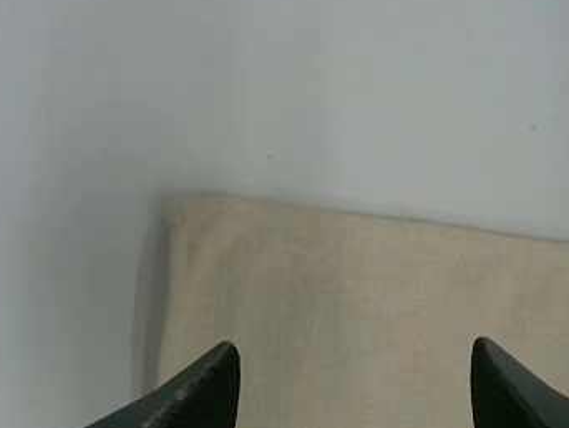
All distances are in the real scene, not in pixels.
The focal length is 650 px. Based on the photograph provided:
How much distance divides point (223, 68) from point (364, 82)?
69mm

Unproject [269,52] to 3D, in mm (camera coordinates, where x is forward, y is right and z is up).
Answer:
(297, -6, 71)

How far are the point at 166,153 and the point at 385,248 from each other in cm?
10.5

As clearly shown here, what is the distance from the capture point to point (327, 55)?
0.31 meters

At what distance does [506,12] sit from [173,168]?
21.3 cm

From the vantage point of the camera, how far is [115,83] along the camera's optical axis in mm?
268

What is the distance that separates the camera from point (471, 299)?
1.014 feet

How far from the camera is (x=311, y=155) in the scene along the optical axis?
11.55 inches

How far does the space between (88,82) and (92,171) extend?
36 mm

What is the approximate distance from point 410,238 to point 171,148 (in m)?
0.12

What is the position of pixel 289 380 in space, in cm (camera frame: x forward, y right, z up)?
(26.5, 0.2, -6.9)

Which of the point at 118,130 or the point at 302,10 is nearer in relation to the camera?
the point at 118,130

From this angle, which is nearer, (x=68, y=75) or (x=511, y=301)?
(x=68, y=75)

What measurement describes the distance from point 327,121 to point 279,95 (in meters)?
0.03

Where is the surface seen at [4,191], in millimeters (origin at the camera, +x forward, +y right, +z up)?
(243, -99, 7)

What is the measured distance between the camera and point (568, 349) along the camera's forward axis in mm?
326

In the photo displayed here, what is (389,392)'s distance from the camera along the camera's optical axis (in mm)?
281

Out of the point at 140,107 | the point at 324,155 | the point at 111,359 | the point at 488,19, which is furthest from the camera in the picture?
the point at 488,19

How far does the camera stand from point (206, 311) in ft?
0.85

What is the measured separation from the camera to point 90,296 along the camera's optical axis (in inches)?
9.66

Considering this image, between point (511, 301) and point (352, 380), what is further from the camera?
point (511, 301)

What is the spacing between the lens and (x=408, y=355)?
289mm

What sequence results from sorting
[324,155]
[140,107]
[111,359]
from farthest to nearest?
[324,155] > [140,107] > [111,359]
